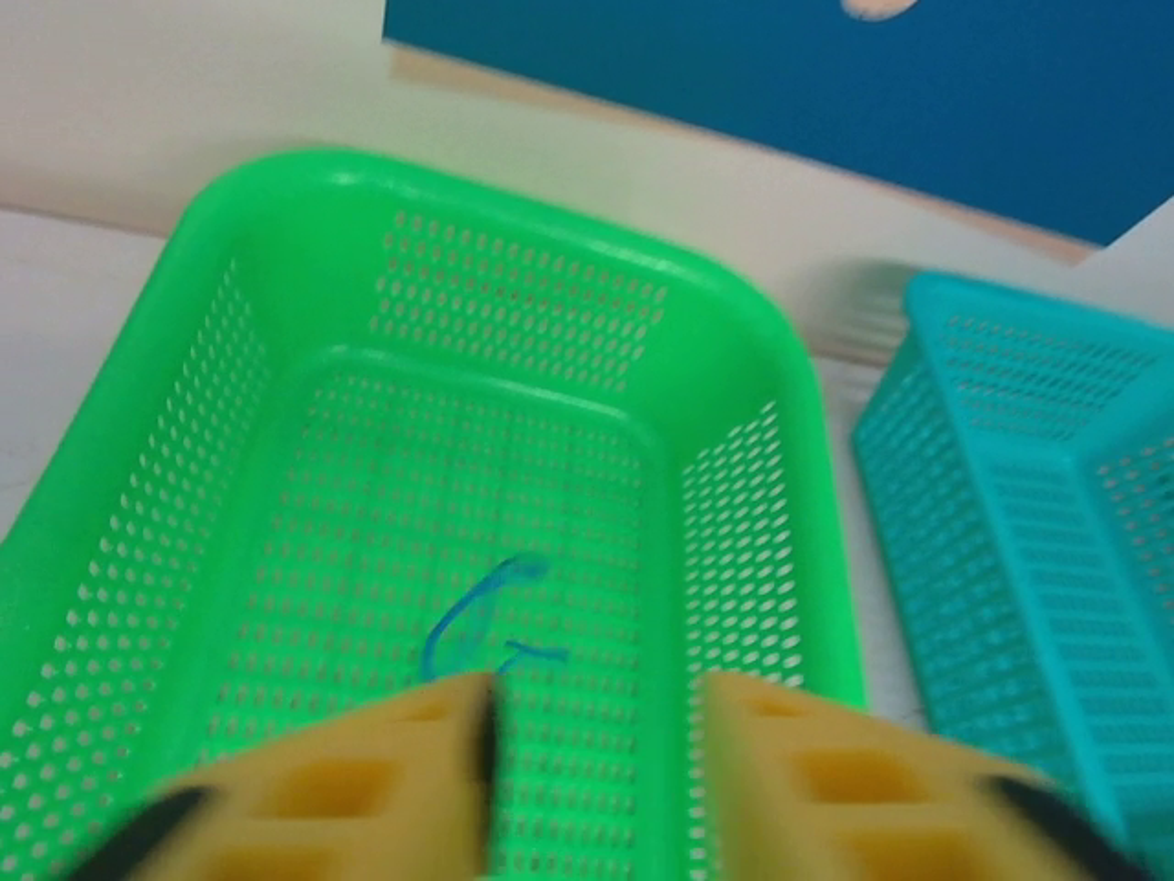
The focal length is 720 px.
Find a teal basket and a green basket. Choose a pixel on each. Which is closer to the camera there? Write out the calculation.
Teal basket: at (1017, 426), depth ≈ 48.4 cm
Green basket: at (389, 377), depth ≈ 35.6 cm
Depths: 35.6 < 48.4
Answer: green basket
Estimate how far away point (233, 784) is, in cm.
6.4
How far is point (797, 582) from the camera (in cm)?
27.7
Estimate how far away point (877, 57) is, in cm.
31.4
